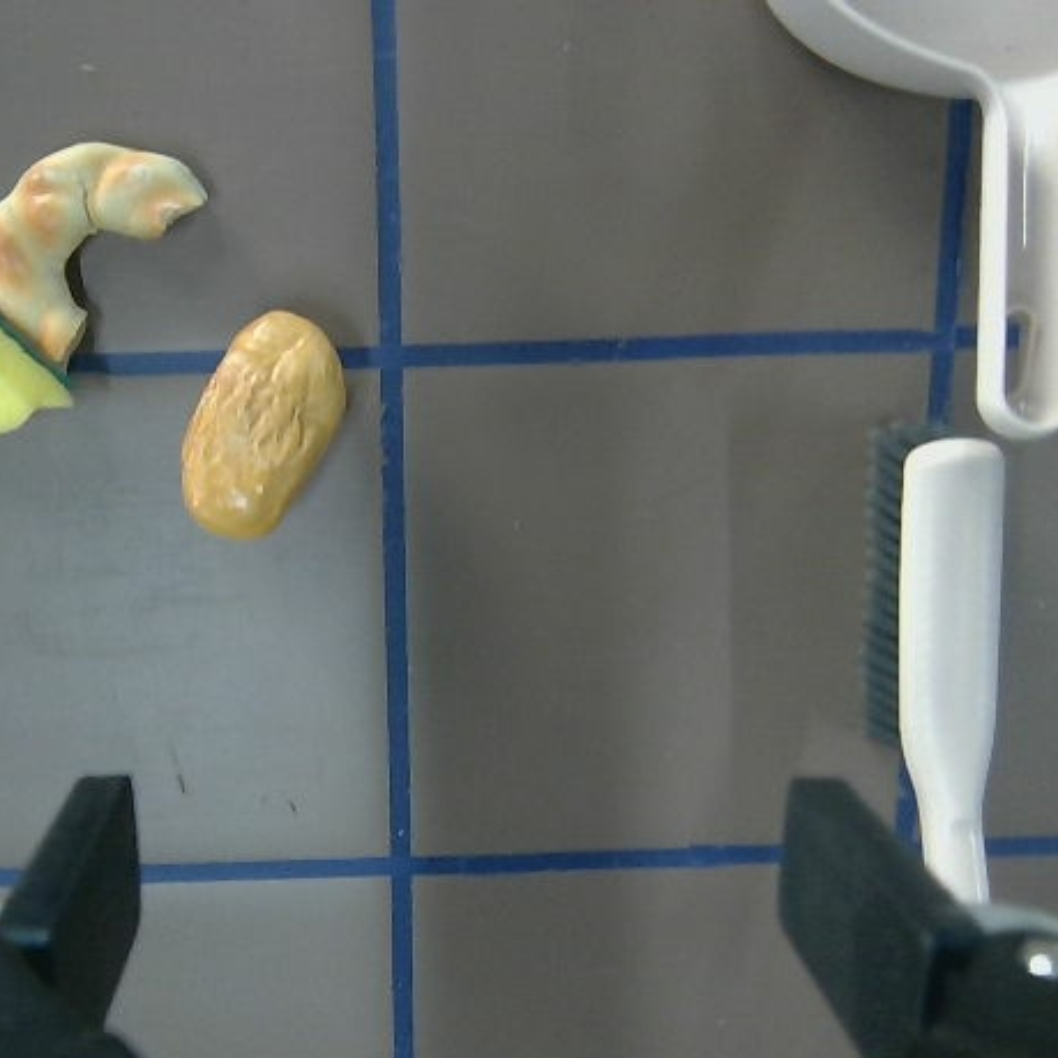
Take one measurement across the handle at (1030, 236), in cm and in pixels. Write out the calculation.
Actual span ≈ 13.5 cm
Edges: (1025, 436), (1034, 82)
Apparent span = √((1034 - 1025)² + (436 - 82)²) = 354 px
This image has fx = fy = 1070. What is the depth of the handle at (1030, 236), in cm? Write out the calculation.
Depth = focal length · actual span / apparent span = 1070 · 13.5 / 354 = 40.8 cm
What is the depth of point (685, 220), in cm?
45.4
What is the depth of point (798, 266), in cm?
45.9
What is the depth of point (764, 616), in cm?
47.8
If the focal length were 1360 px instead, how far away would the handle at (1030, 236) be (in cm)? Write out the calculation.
Depth = focal length · actual span / apparent span = 1360 · 13.5 / 354 = 51.9 cm
